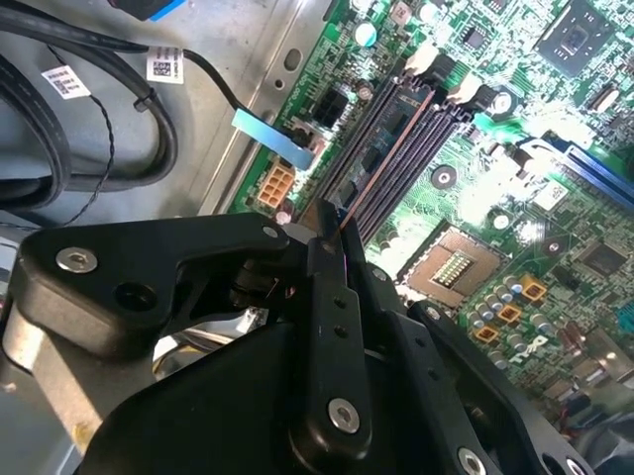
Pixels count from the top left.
In camera coordinates, the ram at (391, 149) has a depth of 170 mm.
Looking through the camera, the spot at (261, 401) is about 68 mm away.
The segment joining the ram at (391, 149) and the spot at (33, 130) has a length of 143 mm.
The camera depth at the spot at (33, 130) is 149 mm.
By my estimate, the spot at (275, 411) is 67 mm from the camera.
In camera coordinates, the spot at (297, 44) has a depth of 163 mm.
